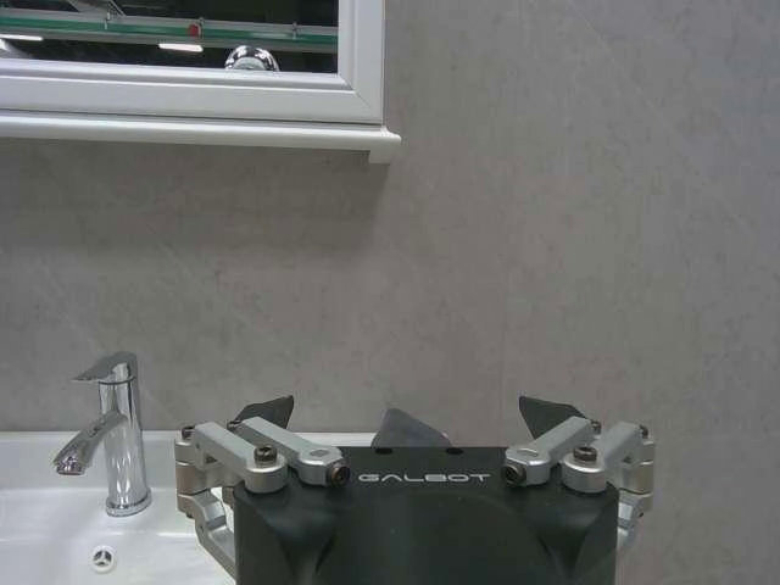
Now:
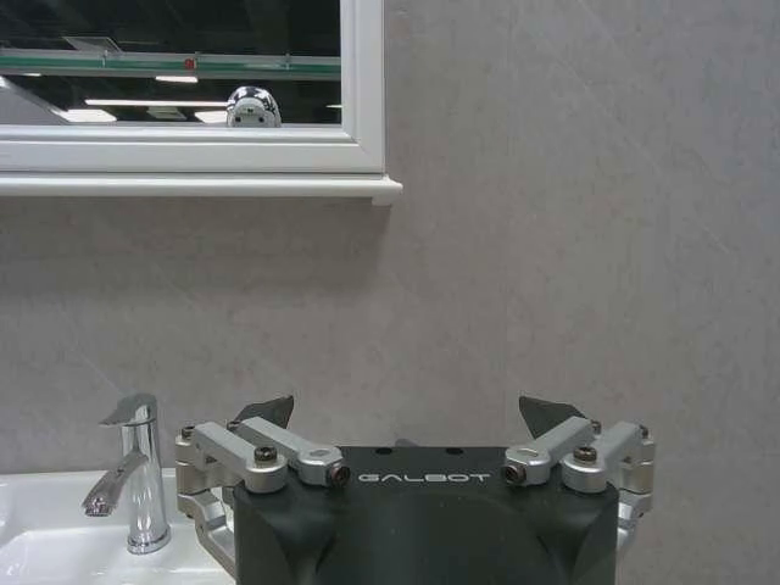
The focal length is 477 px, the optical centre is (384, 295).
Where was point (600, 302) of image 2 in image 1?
[606, 274]
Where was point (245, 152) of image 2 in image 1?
[233, 96]
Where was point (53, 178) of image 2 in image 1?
[26, 117]
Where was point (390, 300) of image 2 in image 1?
[386, 264]
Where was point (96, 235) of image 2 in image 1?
[78, 186]
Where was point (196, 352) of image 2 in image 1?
[182, 313]
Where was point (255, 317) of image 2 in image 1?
[243, 277]
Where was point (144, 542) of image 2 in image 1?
[123, 505]
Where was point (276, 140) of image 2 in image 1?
[266, 84]
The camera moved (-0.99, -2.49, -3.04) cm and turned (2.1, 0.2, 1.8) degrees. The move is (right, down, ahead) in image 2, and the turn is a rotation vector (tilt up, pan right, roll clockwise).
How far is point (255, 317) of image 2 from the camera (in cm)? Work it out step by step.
Match in image 1: (243, 277)
Lens distortion: small
Without the rotation = (243, 277) rotated by (-2.1, -0.2, -1.8) degrees = (241, 299)
Shift in y = 299 - 317 = -18 px
Pixels from centre = 299 - 295 = 4 px
Depth = (focal length * move down - pixels from centre * move ahead) / shift = (477 * (-2.49) - 4 * (-3.04)) / (-18) = (-1187.73 - (-12.16)) / (-18) = -1175.57 / (-18) = 65.3 cm
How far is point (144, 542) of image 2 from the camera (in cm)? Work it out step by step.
Match in image 1: (123, 505)
Lens distortion: small
Without the rotation = (123, 505) rotated by (-2.1, -0.2, -1.8) degrees = (123, 535)
Shift in x = 123 - 144 = -21 px
Pixels from centre = 123 - 384 = -261 px
Depth = (focal length * move right - pixels from centre * move ahead) / shift = (477 * (-0.99) - (-261) * (-3.04)) / (-21) = (-472.23 - 793.44) / (-21) = -1265.67 / (-21) = 60.3 cm
